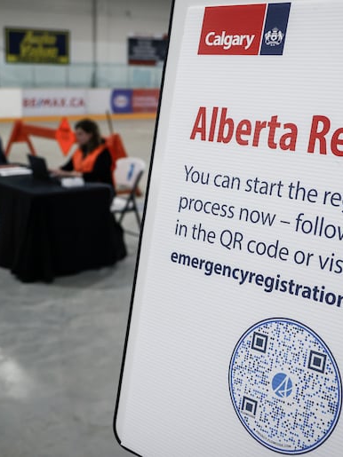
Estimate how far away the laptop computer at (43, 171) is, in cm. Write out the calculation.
Opposite edges: (29, 153), (49, 183)
Real size: about 27.3 cm
Apparent size = sqrt((49 - 29)^2 + (183 - 153)^2) = 36 px
Focal length: about 640 px
Distance from the camera = focal length * real size / apparent size = 640 * 27.3 / 36 = 485.3 cm
